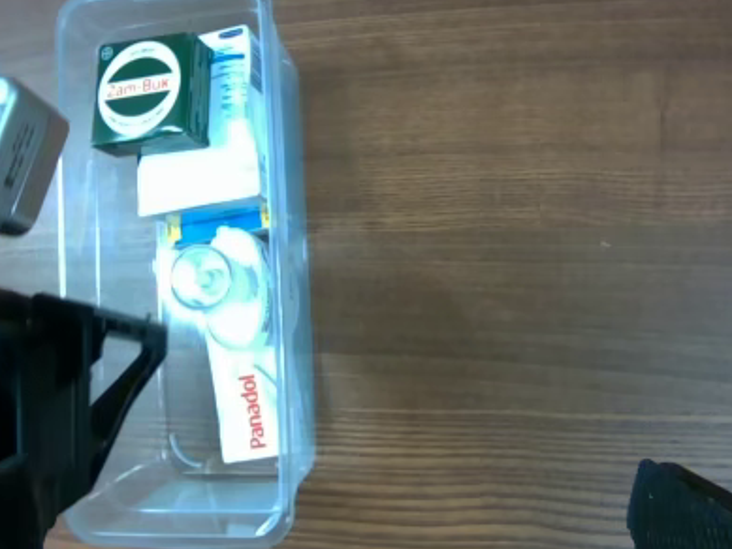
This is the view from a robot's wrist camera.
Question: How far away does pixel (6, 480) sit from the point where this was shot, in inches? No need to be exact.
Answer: 3 inches.

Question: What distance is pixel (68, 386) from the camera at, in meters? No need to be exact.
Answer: 0.19 meters.

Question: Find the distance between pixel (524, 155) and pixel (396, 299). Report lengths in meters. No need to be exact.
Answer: 0.13 meters.

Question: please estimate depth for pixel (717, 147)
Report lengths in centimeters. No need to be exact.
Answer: 38 centimeters.

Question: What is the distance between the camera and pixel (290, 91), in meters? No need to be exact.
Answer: 0.41 meters.

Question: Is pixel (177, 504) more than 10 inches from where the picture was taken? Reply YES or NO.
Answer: YES.

